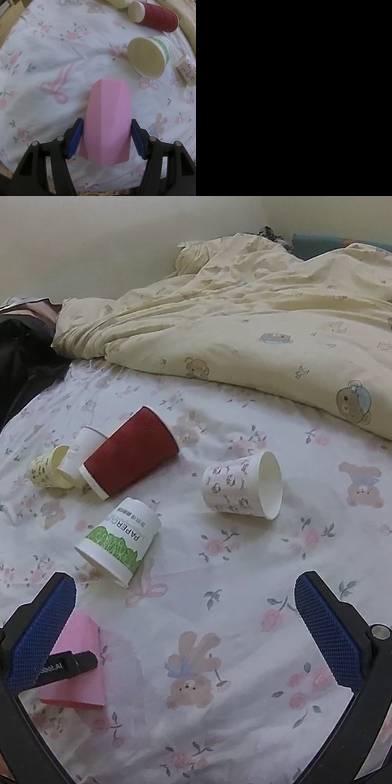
If I'm looking through this camera, how far away is pixel [125, 30]? Answer in a sentence.
Answer:
I'd estimate 15.0 cm.
If I'm looking through this camera, how far away is the white floral bedsheet @ [45, 68]? Answer in a sentence.
Answer:
I'd estimate 12.6 cm.
If I'm looking through this camera, how far away is the pink faceted cup @ [107, 120]? Answer in a sentence.
Answer:
I'd estimate 9.3 cm.
